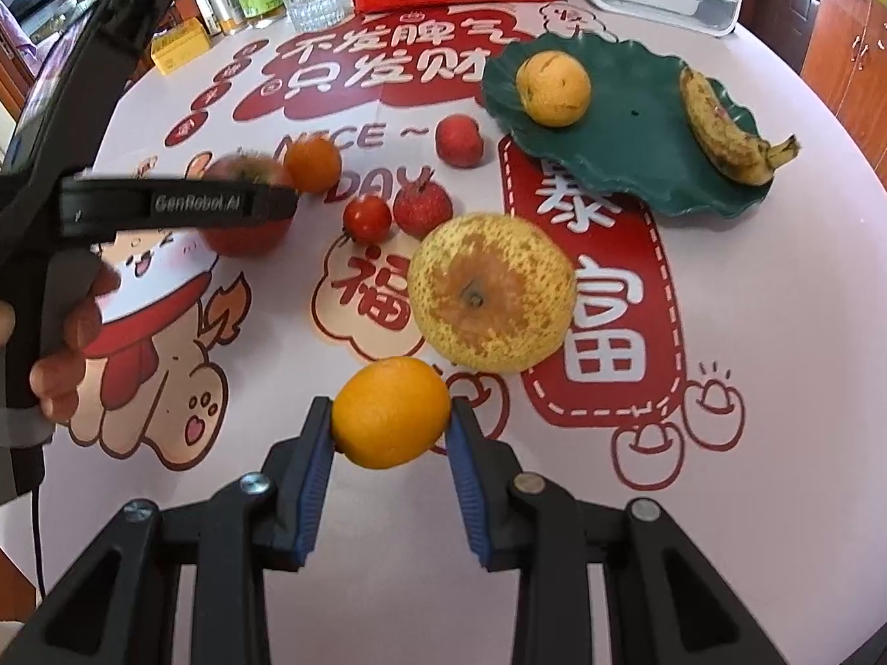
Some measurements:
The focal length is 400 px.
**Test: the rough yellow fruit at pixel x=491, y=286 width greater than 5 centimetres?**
Yes

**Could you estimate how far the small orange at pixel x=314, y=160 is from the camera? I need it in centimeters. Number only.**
23.0

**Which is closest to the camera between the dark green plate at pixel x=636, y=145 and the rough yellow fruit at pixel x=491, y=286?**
rough yellow fruit

